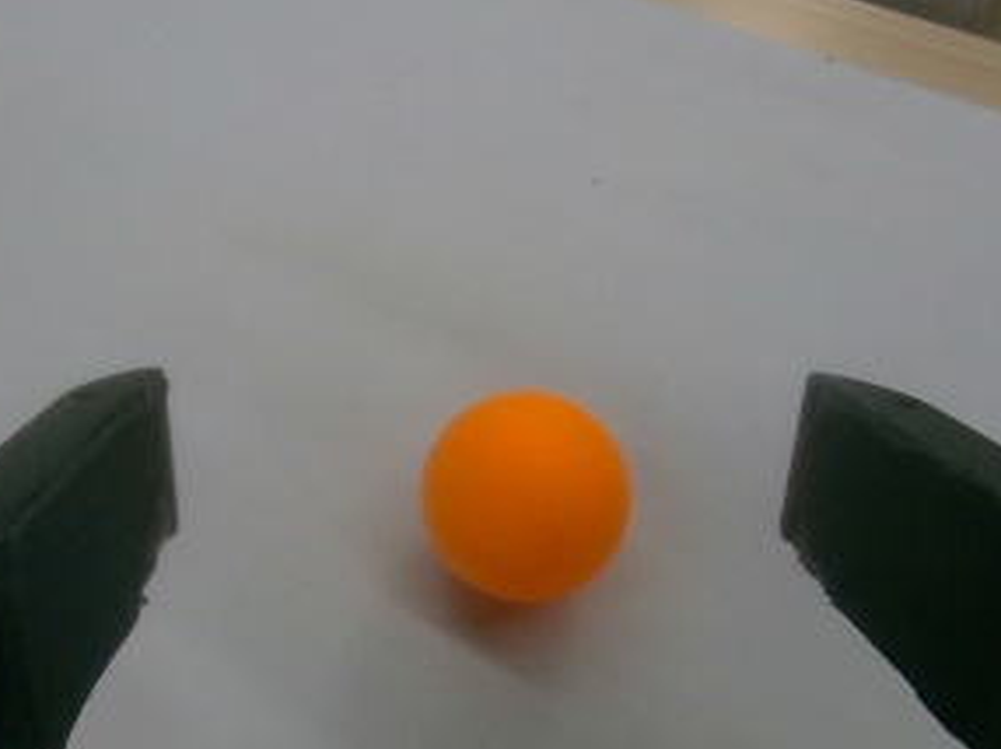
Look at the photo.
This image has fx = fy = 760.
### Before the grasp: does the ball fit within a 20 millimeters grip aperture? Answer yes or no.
no

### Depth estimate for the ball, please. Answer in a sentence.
From the lens, the ball is about 140 millimeters away.

